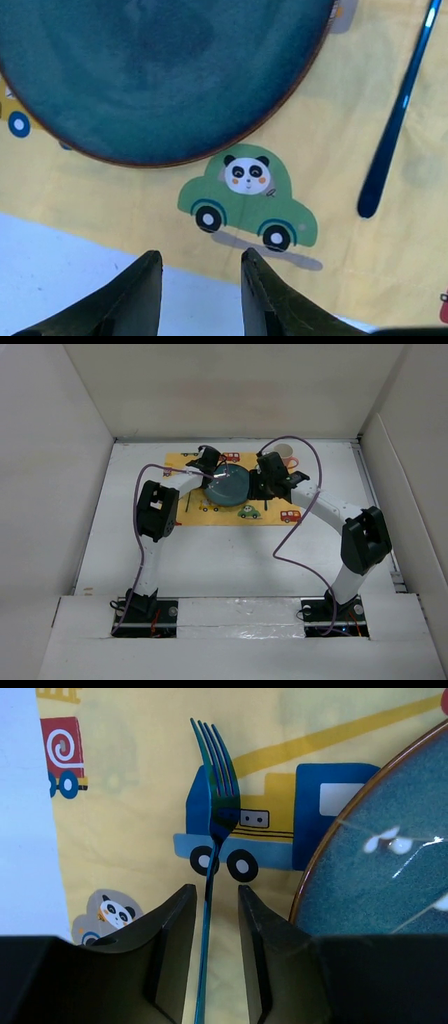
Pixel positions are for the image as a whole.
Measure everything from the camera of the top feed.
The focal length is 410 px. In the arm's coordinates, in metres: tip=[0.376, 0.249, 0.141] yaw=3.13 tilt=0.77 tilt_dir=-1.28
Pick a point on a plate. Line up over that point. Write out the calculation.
Plate: pixel (152, 45)
Spot straight below the gripper: (257, 209)
Offset right in the picture ≈ -0.061 m
Offset up in the picture ≈ 0.099 m
Picture right, in the arm's axes = (cos(yaw), sin(yaw)) = (cos(3.13), sin(3.13)) = (-1.000, 0.012)
Picture up, in the arm's axes = (-sin(yaw), cos(yaw)) = (-0.012, -1.000)
Move = offset right × picture right + offset up × picture up = -0.061 × (-1.000, 0.012) + 0.099 × (-0.012, -1.000) = (0.060, -0.100) m
Goal = tip + move = (0.376, 0.249) + (0.060, -0.100) = (0.436, 0.149) m
Distance to move = √(0.060² + (-0.100)²) = 0.117 m
Already lined up (within 0.02 m)? 0.117 ≥ 0.02, so no
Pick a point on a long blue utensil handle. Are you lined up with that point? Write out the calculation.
Long blue utensil handle: pixel (400, 97)
Spot straight below the gripper: (257, 209)
Offset right in the picture ≈ 0.078 m
Offset up in the picture ≈ 0.064 m
Picture right, in the arm's axes = (cos(yaw), sin(yaw)) = (cos(3.13), sin(3.13)) = (-1.000, 0.012)
Picture up, in the arm's axes = (-sin(yaw), cos(yaw)) = (-0.012, -1.000)
Move = offset right × picture right + offset up × picture up = 0.078 × (-1.000, 0.012) + 0.064 × (-0.012, -1.000) = (-0.079, -0.063) m
Goal = tip + move = (0.376, 0.249) + (-0.079, -0.063) = (0.297, 0.186) m
Distance to move = √((-0.079)² + (-0.063)²) = 0.101 m
Lined up (within 0.02 m)? 0.101 ≥ 0.02, so no
